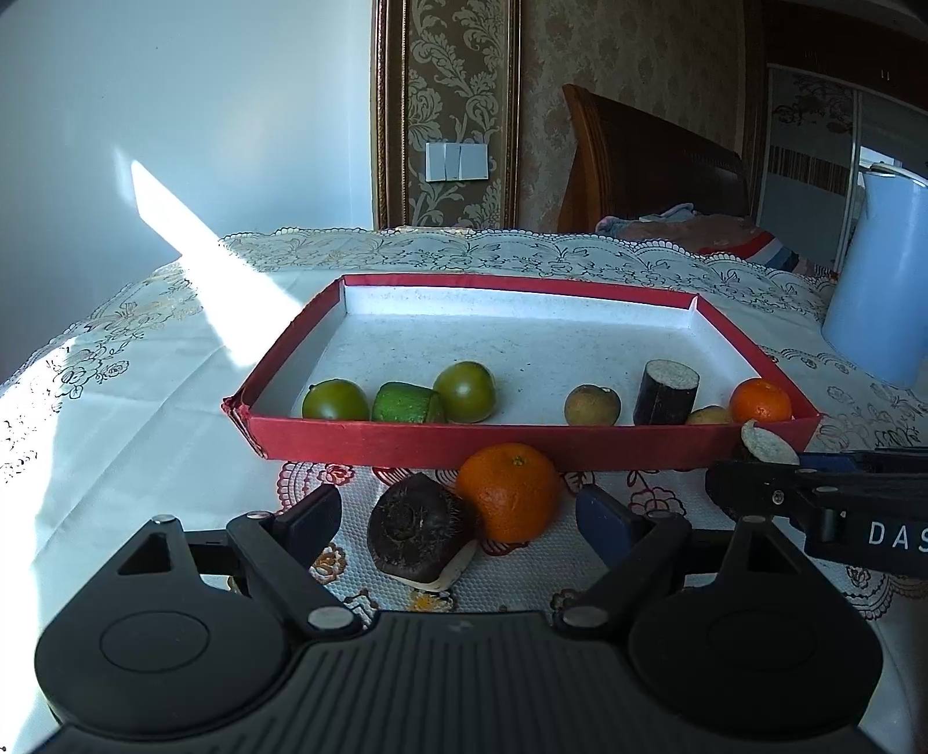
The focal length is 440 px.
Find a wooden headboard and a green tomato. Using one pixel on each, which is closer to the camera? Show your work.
Wooden headboard: at (636, 163), depth ~ 121.3 cm
Green tomato: at (333, 399), depth ~ 20.2 cm
Depths: 20.2 < 121.3
Closer to the camera: green tomato
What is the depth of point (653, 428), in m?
0.180
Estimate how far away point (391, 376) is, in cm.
27.7
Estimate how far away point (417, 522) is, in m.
0.148
